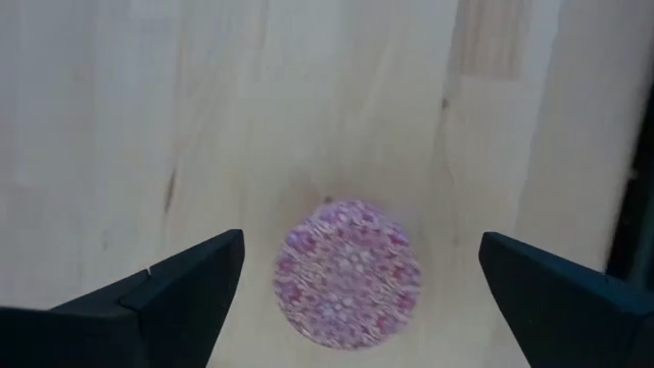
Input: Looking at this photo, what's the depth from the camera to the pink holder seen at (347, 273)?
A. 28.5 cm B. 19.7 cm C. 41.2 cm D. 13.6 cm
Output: D.
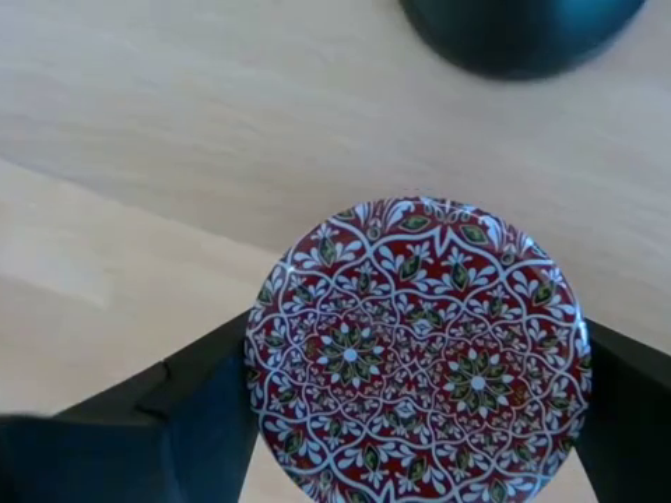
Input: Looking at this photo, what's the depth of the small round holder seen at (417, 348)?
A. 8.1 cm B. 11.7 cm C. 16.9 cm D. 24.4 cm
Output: A.
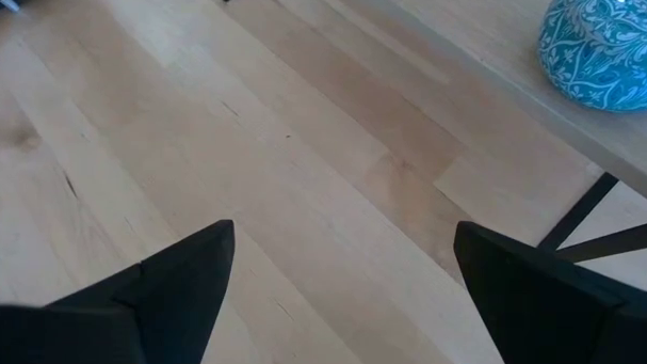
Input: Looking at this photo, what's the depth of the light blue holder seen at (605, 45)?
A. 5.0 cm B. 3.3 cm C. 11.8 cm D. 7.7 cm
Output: C.
